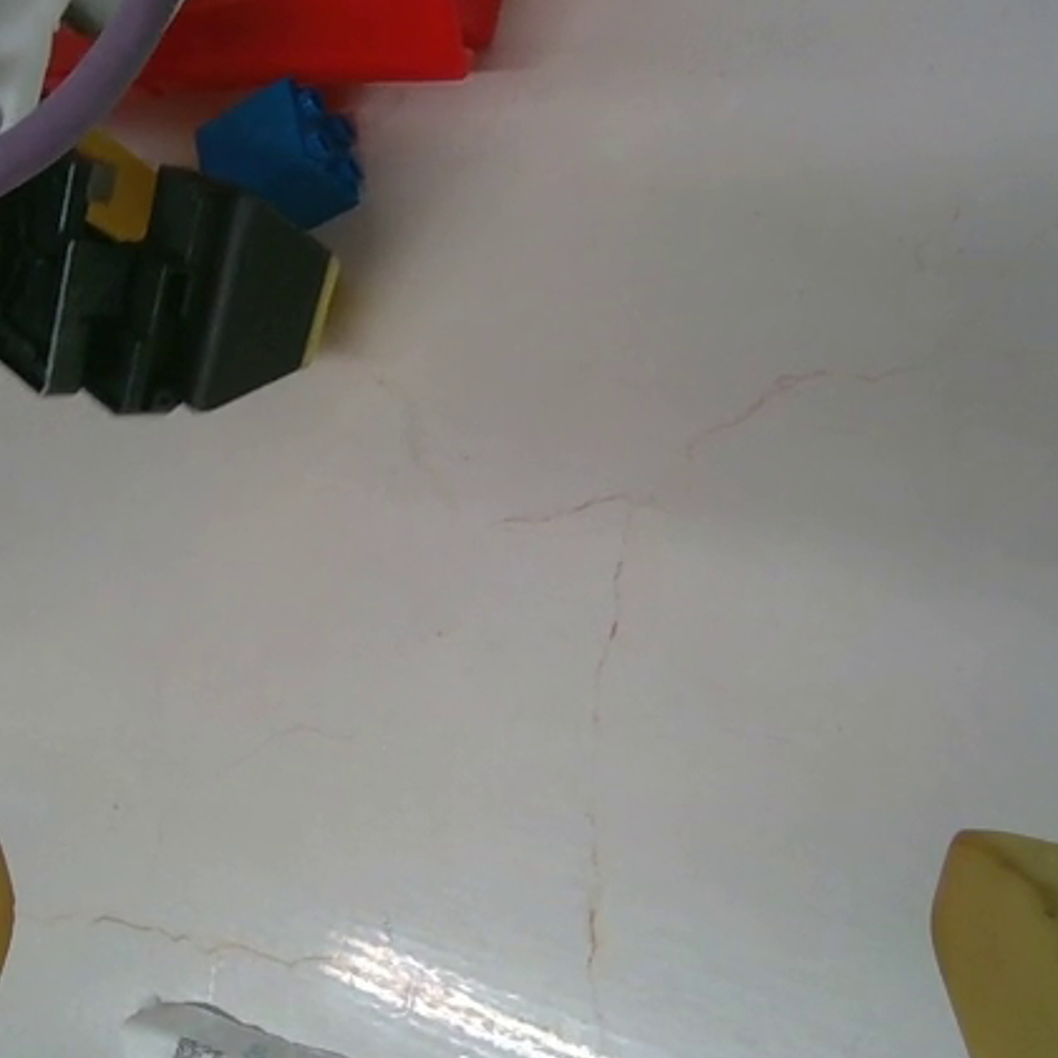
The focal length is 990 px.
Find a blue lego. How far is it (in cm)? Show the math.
Location: (280, 144)
Edges: (225, 112), (362, 188)
Apparent size = √((362 - 225)² + (188 - 112)²) = 157 px
True size ≈ 4.9 cm
Depth = focal length · true size / apparent size = 990 · 4.9 / 157 = 30.9 cm
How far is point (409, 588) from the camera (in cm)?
28.9
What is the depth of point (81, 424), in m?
0.367
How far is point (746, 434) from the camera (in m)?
0.251
